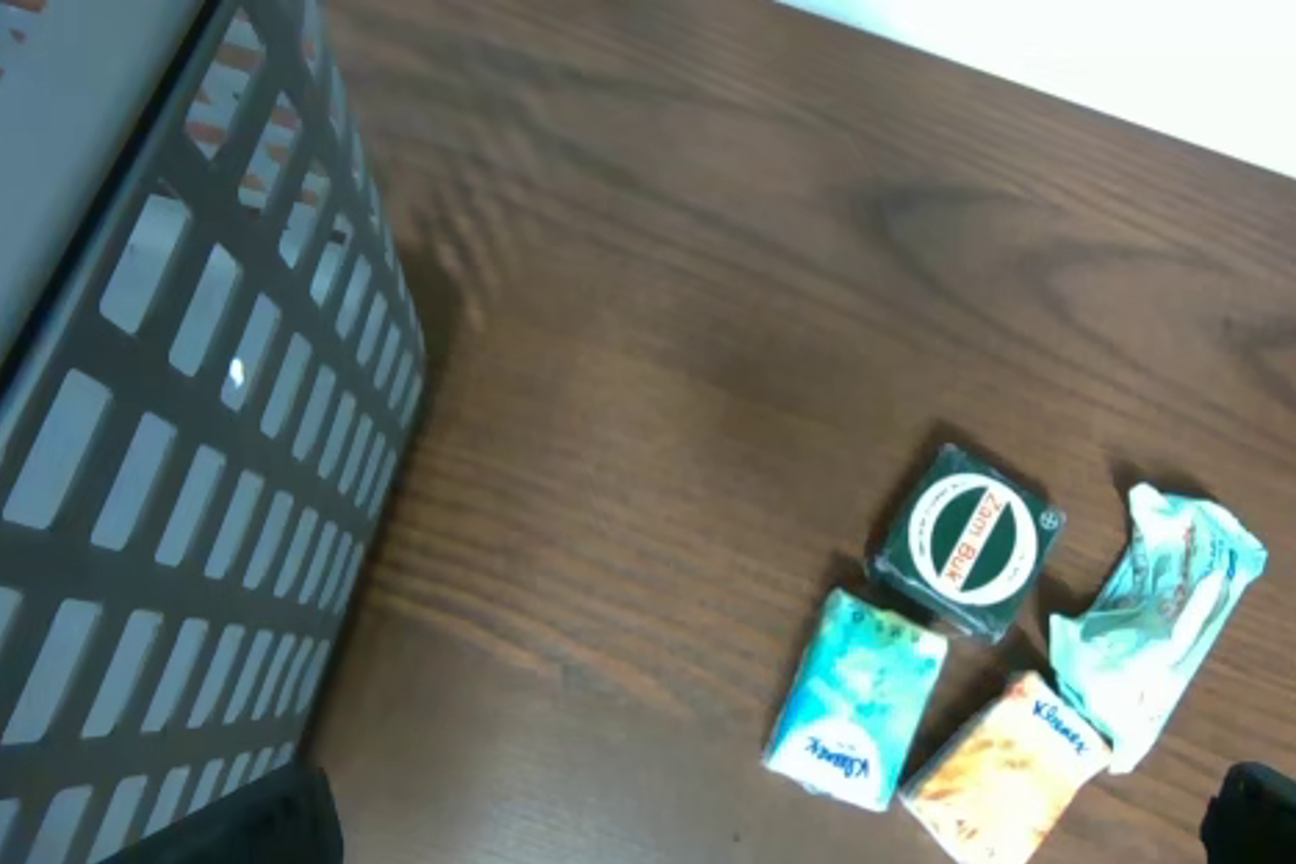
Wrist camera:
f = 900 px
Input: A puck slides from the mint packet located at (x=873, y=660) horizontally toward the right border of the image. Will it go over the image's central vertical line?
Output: no
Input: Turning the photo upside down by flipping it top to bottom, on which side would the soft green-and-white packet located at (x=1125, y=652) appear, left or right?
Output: right
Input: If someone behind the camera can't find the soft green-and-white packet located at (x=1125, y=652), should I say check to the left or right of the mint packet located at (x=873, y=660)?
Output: right
